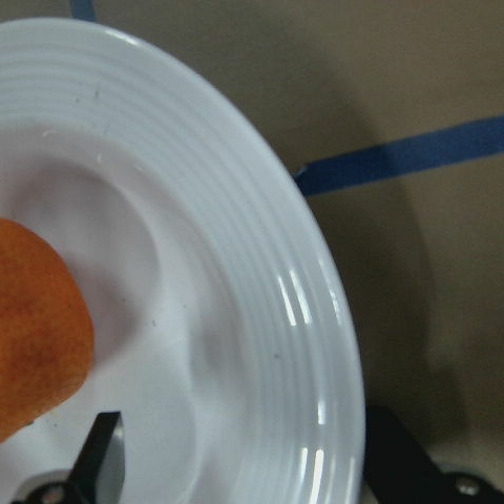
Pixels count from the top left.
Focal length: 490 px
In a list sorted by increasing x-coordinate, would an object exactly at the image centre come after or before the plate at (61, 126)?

After

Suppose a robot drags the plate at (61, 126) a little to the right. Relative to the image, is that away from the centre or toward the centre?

Toward the centre

